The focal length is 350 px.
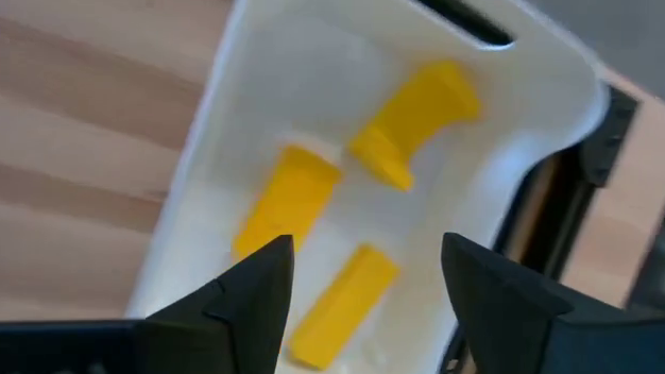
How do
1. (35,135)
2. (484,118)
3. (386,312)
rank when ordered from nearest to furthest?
(35,135) → (484,118) → (386,312)

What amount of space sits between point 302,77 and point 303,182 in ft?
0.178

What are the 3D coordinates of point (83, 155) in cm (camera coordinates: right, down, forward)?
(-11.6, -1.5, 16.0)

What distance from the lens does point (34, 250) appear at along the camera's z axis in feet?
0.527

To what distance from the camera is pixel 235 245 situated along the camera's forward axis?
18.3 centimetres

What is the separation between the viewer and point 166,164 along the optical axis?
171 millimetres

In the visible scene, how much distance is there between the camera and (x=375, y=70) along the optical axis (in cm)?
18.9

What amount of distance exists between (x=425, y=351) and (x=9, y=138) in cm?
21.8

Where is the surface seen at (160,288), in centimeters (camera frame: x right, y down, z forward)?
(-8.9, 5.2, 17.8)

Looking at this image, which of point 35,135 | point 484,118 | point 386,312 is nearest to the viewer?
point 35,135

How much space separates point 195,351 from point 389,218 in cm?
17.2

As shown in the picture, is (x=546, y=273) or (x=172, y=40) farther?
(x=546, y=273)

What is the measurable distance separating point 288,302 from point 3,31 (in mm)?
163

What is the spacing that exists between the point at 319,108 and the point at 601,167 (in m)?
0.194

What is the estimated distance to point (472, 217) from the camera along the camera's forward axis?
0.178m

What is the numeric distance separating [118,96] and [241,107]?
5.5cm

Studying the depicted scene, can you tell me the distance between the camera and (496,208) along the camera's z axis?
165 millimetres

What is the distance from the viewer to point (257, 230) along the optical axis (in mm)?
175

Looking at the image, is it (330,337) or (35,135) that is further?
(330,337)

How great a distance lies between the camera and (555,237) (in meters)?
0.234

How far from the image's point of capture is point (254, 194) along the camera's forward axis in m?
0.183

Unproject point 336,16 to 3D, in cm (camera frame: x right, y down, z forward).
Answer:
(0.2, -8.4, 17.0)
